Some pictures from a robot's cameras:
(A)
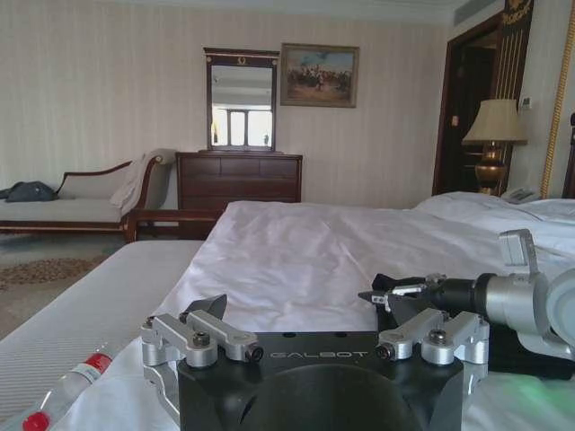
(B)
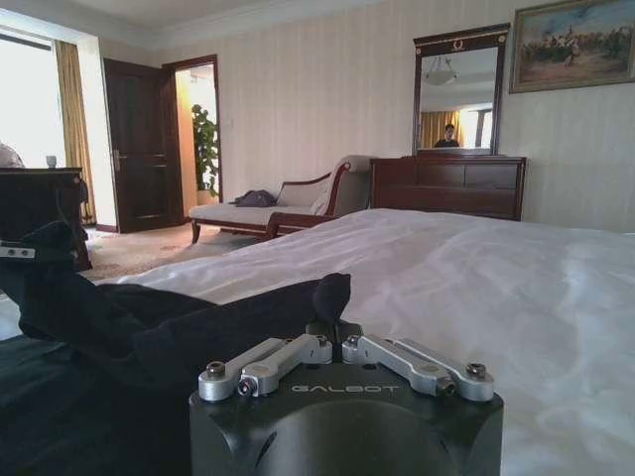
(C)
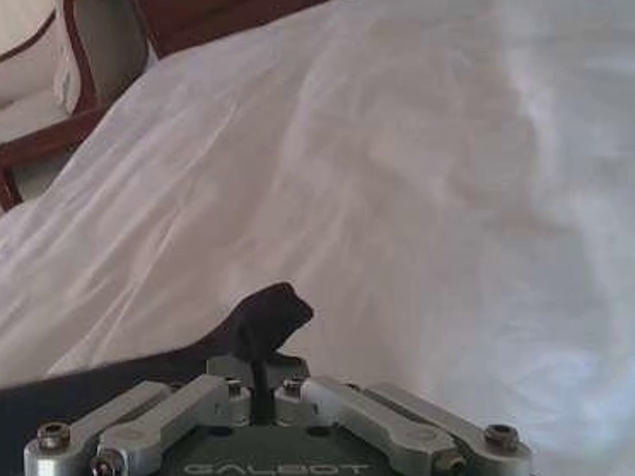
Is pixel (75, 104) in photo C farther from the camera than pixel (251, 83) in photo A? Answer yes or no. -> no
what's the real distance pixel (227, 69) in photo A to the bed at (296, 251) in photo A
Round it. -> 3.1 m
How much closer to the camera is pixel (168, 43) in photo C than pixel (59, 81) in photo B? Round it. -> 1.6 m
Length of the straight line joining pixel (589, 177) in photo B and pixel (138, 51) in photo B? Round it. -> 4.9 m
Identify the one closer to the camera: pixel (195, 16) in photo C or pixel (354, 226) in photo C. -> pixel (354, 226) in photo C
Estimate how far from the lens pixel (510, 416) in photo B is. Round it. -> 0.4 m
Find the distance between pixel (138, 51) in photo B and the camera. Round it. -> 4.7 m
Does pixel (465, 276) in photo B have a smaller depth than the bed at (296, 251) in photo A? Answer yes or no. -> yes
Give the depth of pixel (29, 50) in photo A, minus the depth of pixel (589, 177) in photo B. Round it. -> 0.5 m
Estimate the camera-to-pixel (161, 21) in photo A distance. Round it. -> 3.4 m
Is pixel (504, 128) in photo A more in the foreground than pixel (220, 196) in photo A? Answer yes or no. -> yes
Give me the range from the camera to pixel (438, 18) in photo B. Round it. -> 3.2 m
